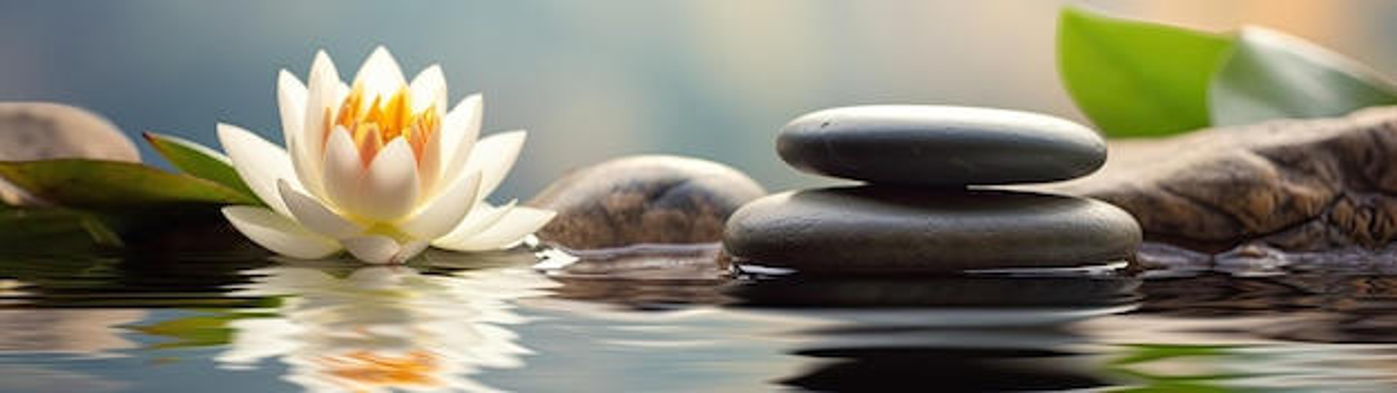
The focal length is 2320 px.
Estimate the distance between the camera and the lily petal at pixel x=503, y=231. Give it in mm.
762 mm
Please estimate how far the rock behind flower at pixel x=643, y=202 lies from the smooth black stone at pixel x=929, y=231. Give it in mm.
214 mm
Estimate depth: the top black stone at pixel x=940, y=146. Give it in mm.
738 mm
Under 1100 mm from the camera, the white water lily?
yes
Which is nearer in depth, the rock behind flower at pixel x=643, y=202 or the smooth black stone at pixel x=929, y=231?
the smooth black stone
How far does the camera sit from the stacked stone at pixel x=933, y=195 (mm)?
742 mm
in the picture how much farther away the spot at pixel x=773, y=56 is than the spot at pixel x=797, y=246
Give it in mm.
397 mm
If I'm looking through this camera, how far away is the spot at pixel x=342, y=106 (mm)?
736 mm
